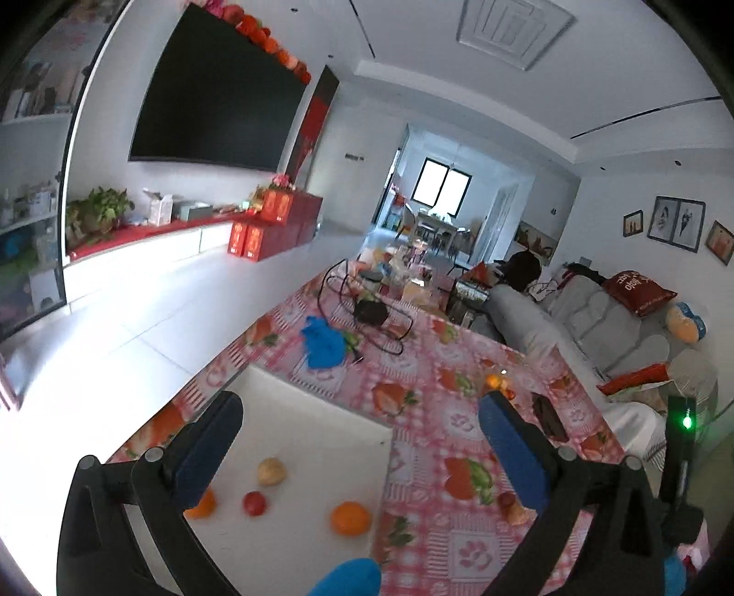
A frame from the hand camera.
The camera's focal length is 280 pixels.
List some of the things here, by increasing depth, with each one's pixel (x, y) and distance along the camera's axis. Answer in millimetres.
1. orange fruit: [207, 505], 173 mm
2. red ball: [254, 504], 196 mm
3. orange fruit: [348, 518], 207 mm
4. white tray: [331, 454], 301 mm
5. blue glove: [325, 346], 485 mm
6. orange fruit: [493, 381], 495 mm
7. red box: [239, 232], 2134 mm
8. red box: [264, 240], 2216 mm
9. red box: [281, 207], 2397 mm
10. red box: [307, 230], 3023 mm

